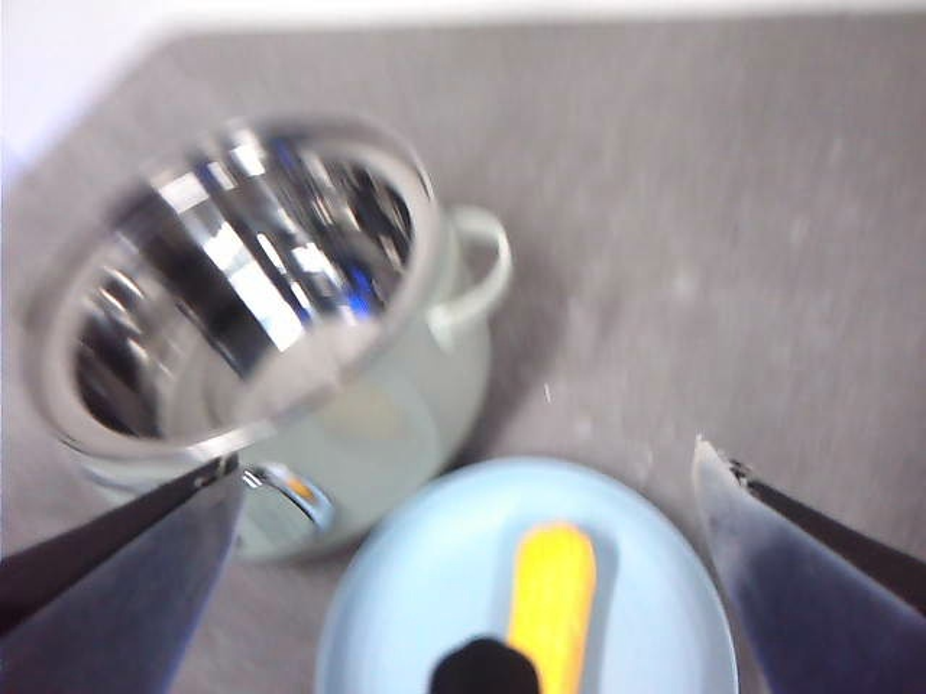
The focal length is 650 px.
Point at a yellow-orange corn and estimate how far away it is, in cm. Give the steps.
Position in the image: (554, 564)
Edges: (512, 604), (588, 612)
Apparent span = √((588 − 512)² + (612 − 604)²) = 76 px
Real span ≈ 3.6 cm
Distance from the camera = focal length × real span / apparent span = 650 × 3.6 / 76 = 30.8 cm
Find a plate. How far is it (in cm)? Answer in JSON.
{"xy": [426, 586], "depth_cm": 35.9}
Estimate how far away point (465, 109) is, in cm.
64.1
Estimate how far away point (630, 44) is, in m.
0.640
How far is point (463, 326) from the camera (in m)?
0.331
